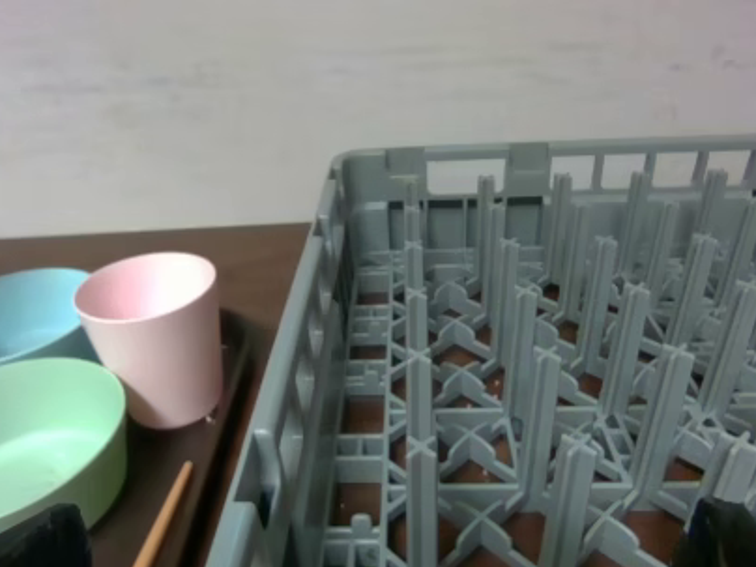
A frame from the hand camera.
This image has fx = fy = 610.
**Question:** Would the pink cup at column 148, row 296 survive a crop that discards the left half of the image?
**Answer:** No.

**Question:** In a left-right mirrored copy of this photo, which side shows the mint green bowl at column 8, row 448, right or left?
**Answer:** Right.

